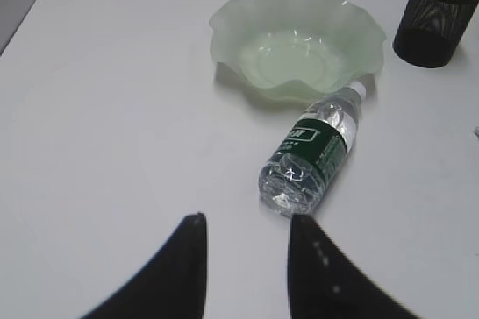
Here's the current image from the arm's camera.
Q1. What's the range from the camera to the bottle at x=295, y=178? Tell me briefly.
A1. The camera is separated from the bottle at x=295, y=178 by 0.379 m.

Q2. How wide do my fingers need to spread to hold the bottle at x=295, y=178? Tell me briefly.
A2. The real width of the bottle at x=295, y=178 is roughly 0.057 m.

